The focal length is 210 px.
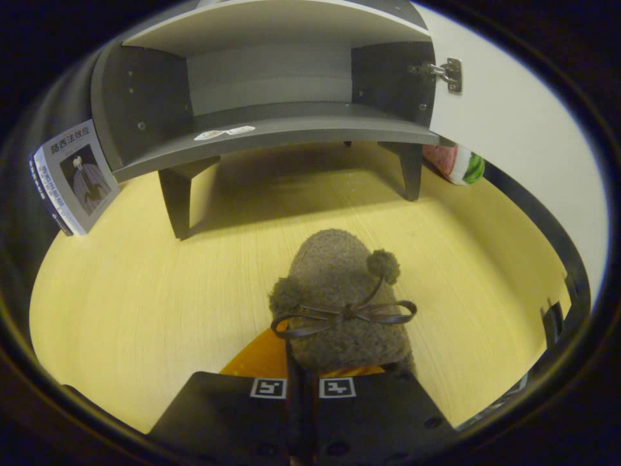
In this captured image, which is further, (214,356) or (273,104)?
(273,104)

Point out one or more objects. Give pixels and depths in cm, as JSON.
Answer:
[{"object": "desk", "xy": [143, 304], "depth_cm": 16.1}]

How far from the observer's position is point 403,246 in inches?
9.07

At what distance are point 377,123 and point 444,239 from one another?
185mm

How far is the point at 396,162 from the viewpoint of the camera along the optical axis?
37.7cm

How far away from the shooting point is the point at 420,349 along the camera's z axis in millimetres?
147

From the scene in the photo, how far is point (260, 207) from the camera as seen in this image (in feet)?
0.875

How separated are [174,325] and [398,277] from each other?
231mm

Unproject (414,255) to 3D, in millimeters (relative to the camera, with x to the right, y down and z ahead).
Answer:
(120, 29, 221)

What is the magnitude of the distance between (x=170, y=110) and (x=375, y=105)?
0.351 metres

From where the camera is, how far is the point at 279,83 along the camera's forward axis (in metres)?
0.321

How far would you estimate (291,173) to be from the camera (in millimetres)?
325

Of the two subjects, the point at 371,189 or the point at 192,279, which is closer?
the point at 192,279

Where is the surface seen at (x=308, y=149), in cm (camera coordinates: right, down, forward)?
(-0.2, -19.0, 39.2)

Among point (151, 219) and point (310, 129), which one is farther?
point (151, 219)

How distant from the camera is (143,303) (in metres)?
0.163

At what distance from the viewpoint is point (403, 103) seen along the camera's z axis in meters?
0.246

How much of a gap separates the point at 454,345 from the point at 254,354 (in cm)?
19.0
